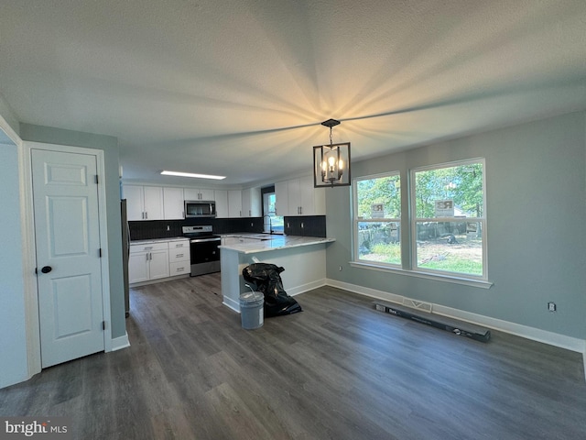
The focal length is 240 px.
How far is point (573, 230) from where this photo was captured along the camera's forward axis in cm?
236

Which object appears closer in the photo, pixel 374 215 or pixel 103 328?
pixel 103 328

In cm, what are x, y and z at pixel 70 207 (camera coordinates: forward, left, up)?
(237, 223, 12)

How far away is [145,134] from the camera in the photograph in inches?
99.7

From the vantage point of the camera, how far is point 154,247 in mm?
5184

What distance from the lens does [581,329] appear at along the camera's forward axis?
235 centimetres

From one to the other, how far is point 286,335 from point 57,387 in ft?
6.91

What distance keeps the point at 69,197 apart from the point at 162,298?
2504mm

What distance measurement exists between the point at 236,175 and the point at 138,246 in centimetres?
252

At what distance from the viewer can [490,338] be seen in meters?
2.65

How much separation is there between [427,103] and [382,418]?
2435 mm

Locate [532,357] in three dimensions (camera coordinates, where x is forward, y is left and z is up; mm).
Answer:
(2299, -2319, -1326)

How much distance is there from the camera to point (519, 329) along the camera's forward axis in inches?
106

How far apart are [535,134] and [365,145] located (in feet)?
5.73

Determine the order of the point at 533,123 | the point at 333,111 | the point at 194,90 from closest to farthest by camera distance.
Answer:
the point at 194,90, the point at 333,111, the point at 533,123

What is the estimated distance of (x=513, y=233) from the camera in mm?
2715

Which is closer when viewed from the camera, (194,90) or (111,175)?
(194,90)

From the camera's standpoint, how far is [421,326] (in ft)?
9.75

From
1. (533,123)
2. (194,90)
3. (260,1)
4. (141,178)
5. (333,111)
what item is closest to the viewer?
(260,1)

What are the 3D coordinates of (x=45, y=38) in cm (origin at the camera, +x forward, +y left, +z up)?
(116, 121, 89)

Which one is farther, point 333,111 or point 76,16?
point 333,111

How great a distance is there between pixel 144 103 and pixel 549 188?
3942 millimetres

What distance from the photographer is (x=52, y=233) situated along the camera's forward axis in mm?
2301
